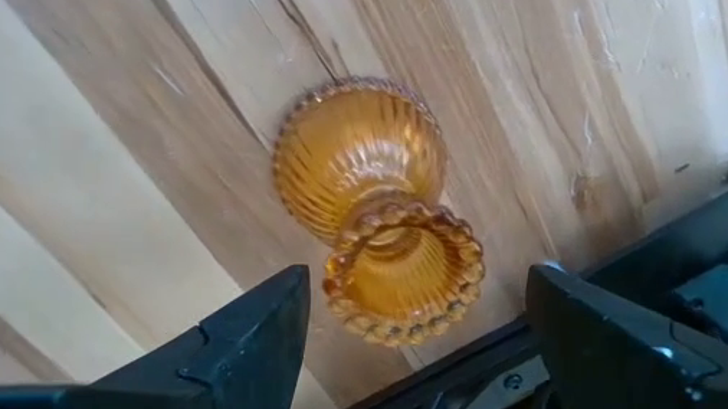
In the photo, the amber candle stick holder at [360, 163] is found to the left of the gripper.
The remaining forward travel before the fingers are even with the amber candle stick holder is 49 millimeters.
